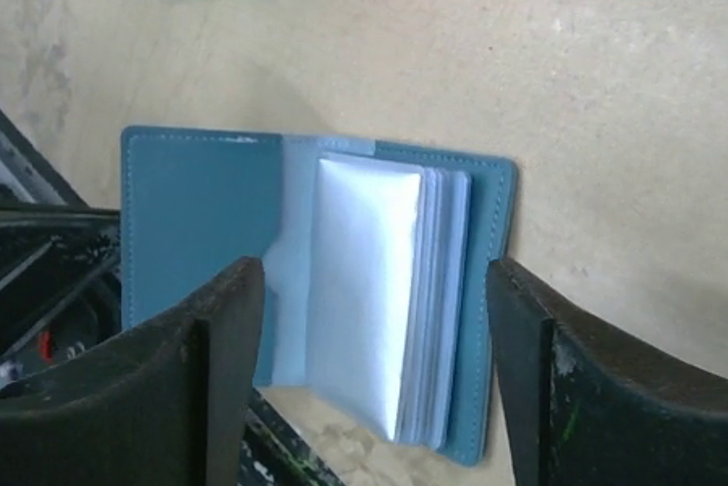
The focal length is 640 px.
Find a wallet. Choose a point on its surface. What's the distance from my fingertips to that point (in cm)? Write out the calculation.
Where the fingertips would meet: pixel (374, 272), depth ≈ 15.0 cm
Wallet: pixel (212, 196), depth ≈ 23.8 cm
Ahead = object depth - fingertip depth = 23.8 - 15.0 = 8.8 cm
Right of the fingertips ≈ -6.1 cm
Down from the fingertips ≈ -1.9 cm
Total distance = √(ahead² + right² + down²) = √(8.8² + (-6.1)² + (-1.9)²) = 10.9 cm
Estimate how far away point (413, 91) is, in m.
0.22
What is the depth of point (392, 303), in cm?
21.1
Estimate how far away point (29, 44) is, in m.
0.45
